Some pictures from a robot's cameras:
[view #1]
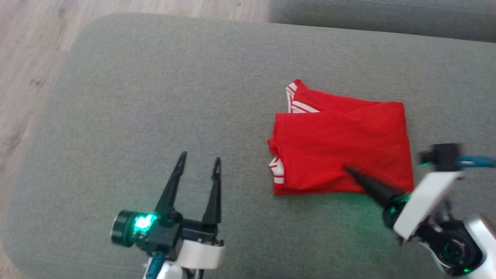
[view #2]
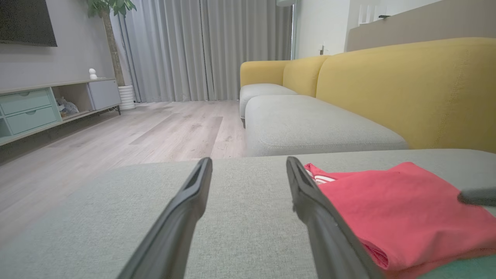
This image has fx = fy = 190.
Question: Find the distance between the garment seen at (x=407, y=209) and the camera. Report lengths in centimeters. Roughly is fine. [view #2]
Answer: 22 cm.

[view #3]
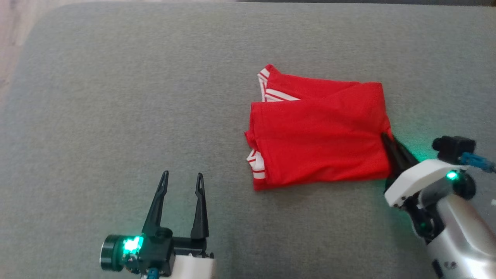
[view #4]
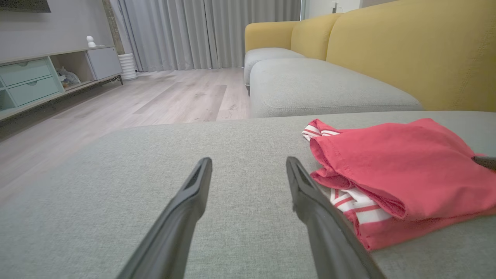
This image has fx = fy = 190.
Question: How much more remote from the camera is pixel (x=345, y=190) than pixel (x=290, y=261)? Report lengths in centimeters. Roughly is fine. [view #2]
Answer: 5 cm.

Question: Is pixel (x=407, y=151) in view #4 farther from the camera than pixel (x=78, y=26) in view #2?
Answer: Nope.

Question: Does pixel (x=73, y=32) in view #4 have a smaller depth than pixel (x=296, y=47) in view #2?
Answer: Yep.

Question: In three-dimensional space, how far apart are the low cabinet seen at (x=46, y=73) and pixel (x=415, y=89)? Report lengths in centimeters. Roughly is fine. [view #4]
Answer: 245 cm.

